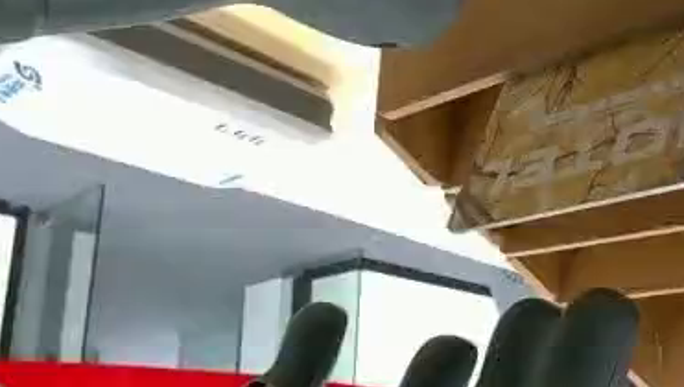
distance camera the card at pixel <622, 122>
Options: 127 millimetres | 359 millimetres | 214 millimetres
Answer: 127 millimetres
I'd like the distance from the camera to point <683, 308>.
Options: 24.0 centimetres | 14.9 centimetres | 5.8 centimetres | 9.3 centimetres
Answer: 24.0 centimetres
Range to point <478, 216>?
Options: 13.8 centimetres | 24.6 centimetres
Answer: 13.8 centimetres
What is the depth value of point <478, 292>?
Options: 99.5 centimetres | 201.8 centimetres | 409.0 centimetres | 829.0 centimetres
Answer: 409.0 centimetres
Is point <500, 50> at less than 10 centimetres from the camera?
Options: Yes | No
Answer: No
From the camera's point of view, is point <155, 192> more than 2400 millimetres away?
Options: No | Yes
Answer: Yes
